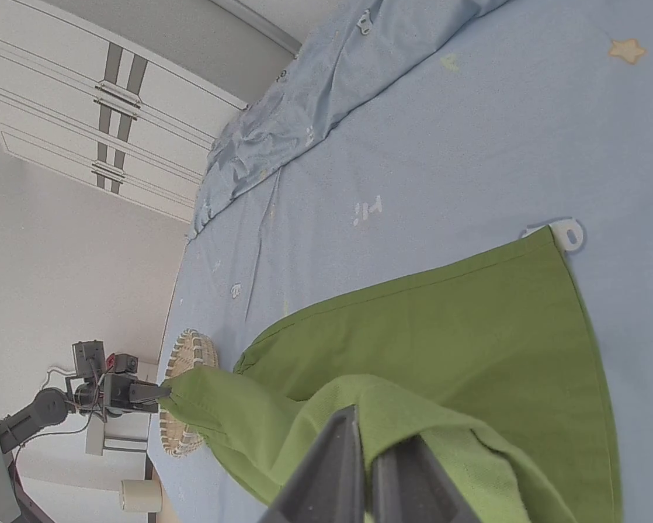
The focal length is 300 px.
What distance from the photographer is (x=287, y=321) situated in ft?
1.434

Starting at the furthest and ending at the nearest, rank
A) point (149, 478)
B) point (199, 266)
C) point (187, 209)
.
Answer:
point (149, 478) → point (187, 209) → point (199, 266)

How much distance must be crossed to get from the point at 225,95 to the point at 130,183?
1.271 metres

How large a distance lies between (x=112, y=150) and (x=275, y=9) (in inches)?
49.71

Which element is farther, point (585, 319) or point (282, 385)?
point (282, 385)

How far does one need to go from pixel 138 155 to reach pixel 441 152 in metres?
1.923

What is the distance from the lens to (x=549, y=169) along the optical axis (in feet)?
0.671

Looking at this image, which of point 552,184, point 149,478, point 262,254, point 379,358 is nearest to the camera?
point 552,184

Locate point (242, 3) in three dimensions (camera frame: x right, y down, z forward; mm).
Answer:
(-448, -1256, 1192)

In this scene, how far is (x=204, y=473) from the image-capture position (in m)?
0.553

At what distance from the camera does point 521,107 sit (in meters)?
0.239

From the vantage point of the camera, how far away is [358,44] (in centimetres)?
45.8

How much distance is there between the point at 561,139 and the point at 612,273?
0.123m

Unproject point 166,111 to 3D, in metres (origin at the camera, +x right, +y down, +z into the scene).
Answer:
(-0.785, -0.709, 1.292)

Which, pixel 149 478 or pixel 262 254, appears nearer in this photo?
pixel 262 254

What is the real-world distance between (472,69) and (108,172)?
2.359 meters

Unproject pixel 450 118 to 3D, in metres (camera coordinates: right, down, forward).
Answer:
(0.141, -0.166, 0.311)

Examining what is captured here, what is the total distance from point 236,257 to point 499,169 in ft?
2.037

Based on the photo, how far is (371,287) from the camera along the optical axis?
0.332 metres

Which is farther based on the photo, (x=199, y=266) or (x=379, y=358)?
(x=199, y=266)

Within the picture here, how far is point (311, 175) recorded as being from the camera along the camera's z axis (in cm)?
54.6

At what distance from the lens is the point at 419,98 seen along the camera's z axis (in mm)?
367

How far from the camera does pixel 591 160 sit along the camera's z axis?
0.176 m
